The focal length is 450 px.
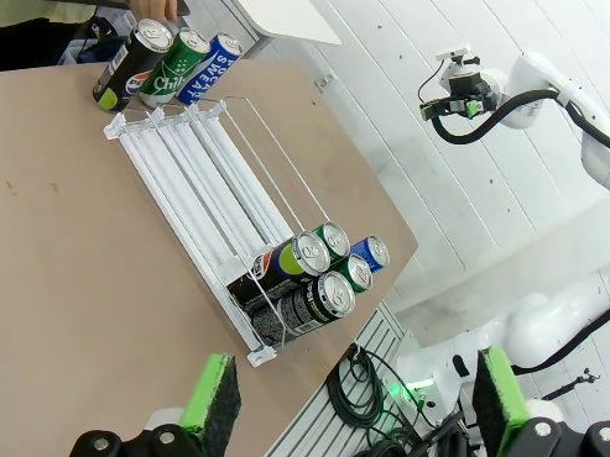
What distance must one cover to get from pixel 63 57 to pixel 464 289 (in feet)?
6.78

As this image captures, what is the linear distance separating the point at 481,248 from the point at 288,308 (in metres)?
1.70

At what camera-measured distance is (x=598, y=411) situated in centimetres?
187.0

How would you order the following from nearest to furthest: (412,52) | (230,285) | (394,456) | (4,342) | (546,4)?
(4,342), (230,285), (394,456), (546,4), (412,52)

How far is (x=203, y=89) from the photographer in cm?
70.2

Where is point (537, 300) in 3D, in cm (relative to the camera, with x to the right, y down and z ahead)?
(50.6, 15.8, 87.9)

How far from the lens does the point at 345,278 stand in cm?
56.6

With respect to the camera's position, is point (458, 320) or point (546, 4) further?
point (458, 320)

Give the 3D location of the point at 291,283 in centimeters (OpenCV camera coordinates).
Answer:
(-1.6, 6.4, 51.8)

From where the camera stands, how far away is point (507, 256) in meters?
1.94

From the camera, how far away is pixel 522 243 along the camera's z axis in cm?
189.7

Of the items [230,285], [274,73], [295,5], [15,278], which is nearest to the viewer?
[15,278]

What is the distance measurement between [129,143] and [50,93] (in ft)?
0.44

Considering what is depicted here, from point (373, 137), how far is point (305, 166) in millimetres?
1323

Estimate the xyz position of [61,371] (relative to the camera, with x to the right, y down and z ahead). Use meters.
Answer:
(-0.235, 0.140, 0.376)

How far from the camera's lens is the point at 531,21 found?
165.4 centimetres

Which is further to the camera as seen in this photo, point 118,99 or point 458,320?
point 458,320

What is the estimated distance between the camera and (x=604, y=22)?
1.50 metres

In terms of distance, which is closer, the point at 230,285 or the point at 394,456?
the point at 230,285

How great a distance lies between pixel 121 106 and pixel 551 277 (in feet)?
6.27

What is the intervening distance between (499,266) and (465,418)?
100.2 cm

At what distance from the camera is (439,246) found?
2.11 meters

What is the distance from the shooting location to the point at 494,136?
6.085 feet
